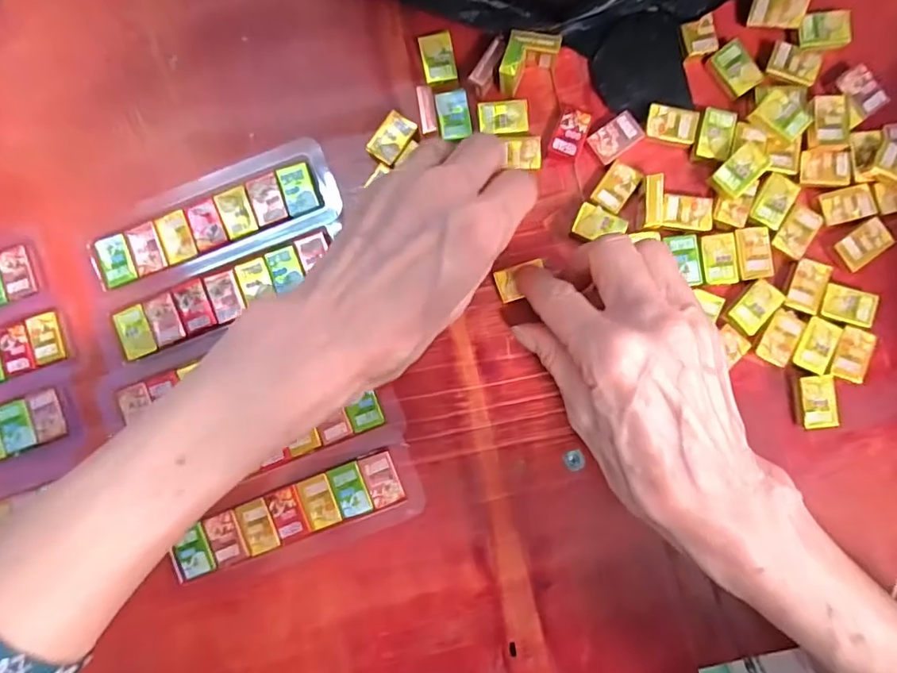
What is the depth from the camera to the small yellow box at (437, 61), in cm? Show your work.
Edge pixels: (432, 33), (442, 84)
True size across the line of sight ≈ 2.7 cm
Apparent size = √((442 − 432)² + (84 − 33)²) = 52 px
Focal length ≈ 510 px
Distance = focal length × true size / apparent size = 510 × 2.7 / 52 = 26.5 cm
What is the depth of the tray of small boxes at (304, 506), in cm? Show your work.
Edge pixels: (170, 560), (399, 471)
True size across the line of sight ≈ 12.5 cm
Apparent size = √((399 − 170)² + (560 − 471)²) = 246 px
Distance = focal length × true size / apparent size = 510 × 12.5 / 246 = 25.9 cm
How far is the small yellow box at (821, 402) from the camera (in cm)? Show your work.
Edge pixels: (814, 375), (821, 429)
True size across the line of sight ≈ 2.7 cm
Apparent size = √((821 − 814)² + (429 − 375)²) = 54 px
Distance = focal length × true size / apparent size = 510 × 2.7 / 54 = 25.5 cm
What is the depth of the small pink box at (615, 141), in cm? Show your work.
Edge pixels: (594, 153), (636, 121)
True size across the line of sight ≈ 2.7 cm
Apparent size = √((636 − 594)² + (153 − 121)²) = 53 px
Distance = focal length × true size / apparent size = 510 × 2.7 / 53 = 26.0 cm
